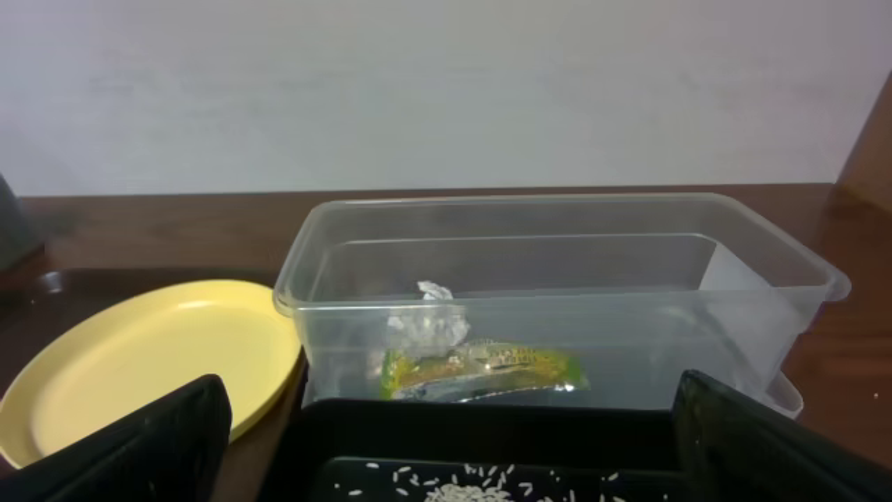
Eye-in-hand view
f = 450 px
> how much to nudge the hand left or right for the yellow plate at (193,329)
20.5 cm left.
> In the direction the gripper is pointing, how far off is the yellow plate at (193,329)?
23.3 cm.
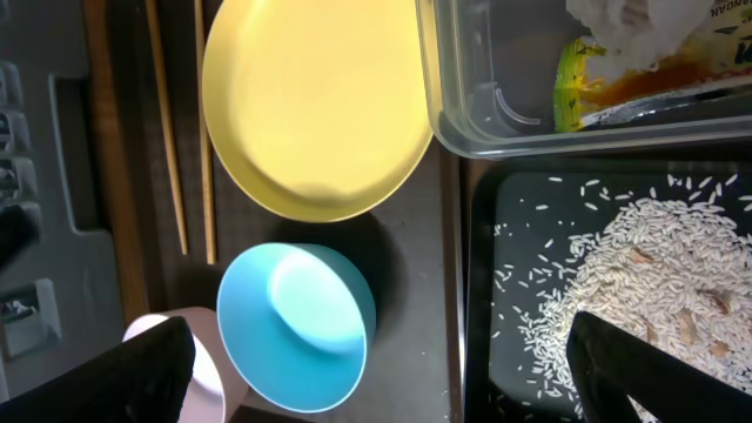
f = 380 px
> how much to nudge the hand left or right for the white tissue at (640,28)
11.3 cm right.
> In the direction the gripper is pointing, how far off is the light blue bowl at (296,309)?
17.5 cm.
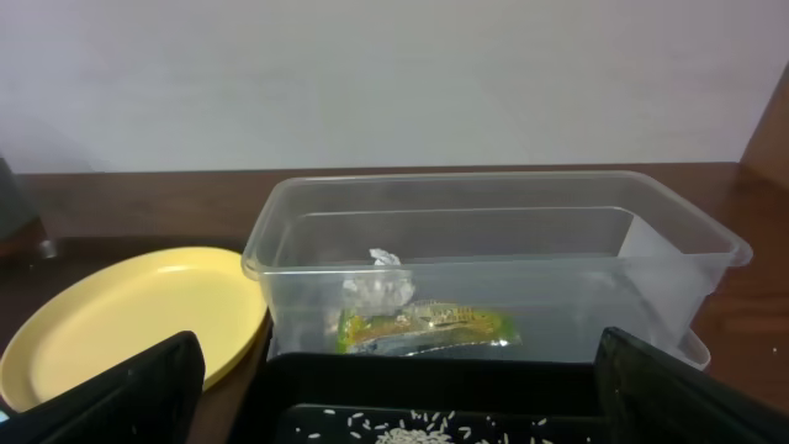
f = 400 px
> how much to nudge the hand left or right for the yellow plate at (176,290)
20.0 cm left.
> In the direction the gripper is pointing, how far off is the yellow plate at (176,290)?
23.5 cm.
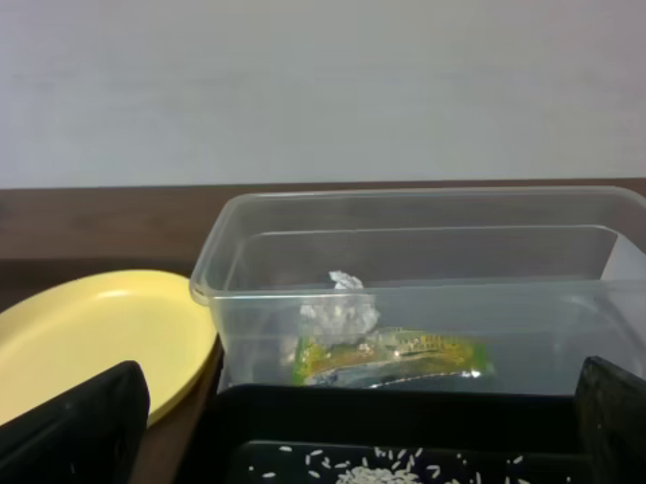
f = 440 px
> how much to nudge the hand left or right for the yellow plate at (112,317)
20.5 cm left.
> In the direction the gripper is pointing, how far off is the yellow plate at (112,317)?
23.3 cm.
